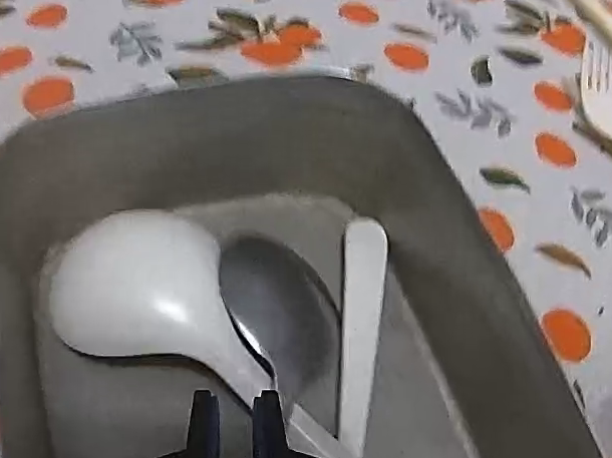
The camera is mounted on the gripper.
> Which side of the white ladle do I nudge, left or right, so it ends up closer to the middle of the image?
Left.
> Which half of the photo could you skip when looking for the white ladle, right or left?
Right.
